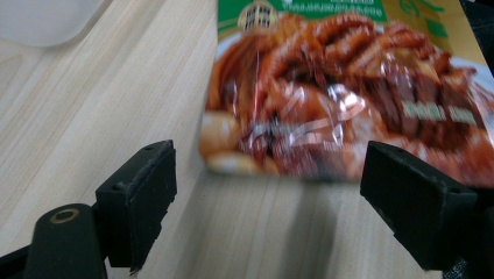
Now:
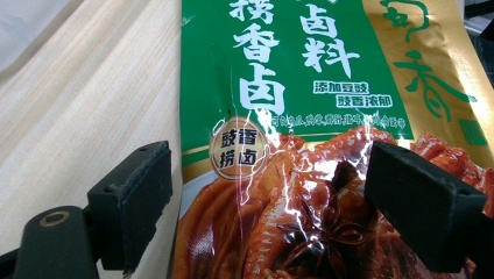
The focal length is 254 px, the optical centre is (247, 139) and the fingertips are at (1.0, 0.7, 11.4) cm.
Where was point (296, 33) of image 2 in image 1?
out of view
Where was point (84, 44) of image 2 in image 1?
[130, 16]
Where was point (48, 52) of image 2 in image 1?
[104, 23]
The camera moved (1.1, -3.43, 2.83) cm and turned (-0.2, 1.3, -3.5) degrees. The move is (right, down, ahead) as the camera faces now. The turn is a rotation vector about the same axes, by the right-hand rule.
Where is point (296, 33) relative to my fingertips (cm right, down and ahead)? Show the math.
Match in image 1: out of view, so can't triangulate
Estimated depth ≈ 13.0 cm
Right of the camera = (x - centre x) · depth / focal length = (296 - 247) · 13.0 / 254 = 2.5 cm
Down from the camera = (y - centre y) · depth / focal length = (33 - 139) · 13.0 / 254 = -5.4 cm
From the fingertips = (right, down, depth) - fingertips = (2.5, -5.4, 13.0) - (1.0, 0.7, 11.4) = (1.5, -6.1, 1.6) cm
Would closing now pinch that exact spot? no
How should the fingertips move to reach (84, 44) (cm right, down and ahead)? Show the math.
Match in image 1: (130, 16)
Lens distortion: small
With the camera's turn undone = (130, 16) rotated by (0.2, -1.3, 3.5) degrees = (131, 6)
Disparity in x = 131 - 84 = 47 px
Pixels from centre = 131 - 247 = -116 px
Depth = (focal length · move right - pixels from centre · move ahead) / disparity = (254 · 1.1 - (-116) · 2.83) / 47 = (279.4 - (-328.28)) / 47 = 607.68 / 47 = 12.9 cm
Right of the camera = (x - centre x) · depth / focal length = (84 - 247) · 12.9 / 254 = -8.3 cm
Down from the camera = (y - centre y) · depth / focal length = (44 - 139) · 12.9 / 254 = -4.8 cm
From the fingertips = (right, down, depth) - fingertips = (-8.3, -4.8, 12.9) - (1.0, 0.7, 11.4) = (-9.3, -5.5, 1.5) cm
Would closing now pinch that exact spot? no
